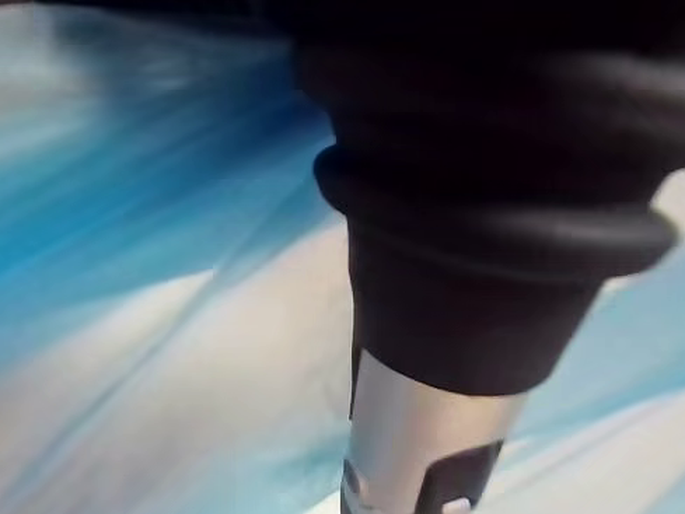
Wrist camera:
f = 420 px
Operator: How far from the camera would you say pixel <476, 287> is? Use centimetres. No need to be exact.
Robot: 7 cm.
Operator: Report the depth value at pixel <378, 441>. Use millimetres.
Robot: That's 92 mm.
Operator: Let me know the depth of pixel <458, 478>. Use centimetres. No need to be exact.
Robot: Its depth is about 9 cm.
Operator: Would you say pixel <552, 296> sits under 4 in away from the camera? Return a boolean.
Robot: True
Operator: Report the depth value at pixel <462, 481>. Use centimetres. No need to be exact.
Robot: 9 cm from the camera.
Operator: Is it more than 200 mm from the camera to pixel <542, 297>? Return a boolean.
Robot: False
